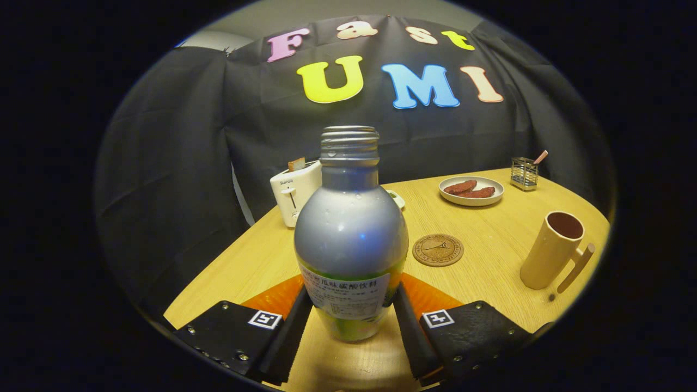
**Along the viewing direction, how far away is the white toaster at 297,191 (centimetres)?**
The depth is 38 centimetres.

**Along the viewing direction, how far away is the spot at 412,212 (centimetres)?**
The depth is 41 centimetres.

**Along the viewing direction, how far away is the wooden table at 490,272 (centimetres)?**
The depth is 17 centimetres.

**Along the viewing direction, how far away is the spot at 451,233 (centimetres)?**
The depth is 29 centimetres.

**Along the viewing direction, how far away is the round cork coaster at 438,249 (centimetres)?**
The depth is 25 centimetres.

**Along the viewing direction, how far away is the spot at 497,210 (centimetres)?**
The depth is 31 centimetres.

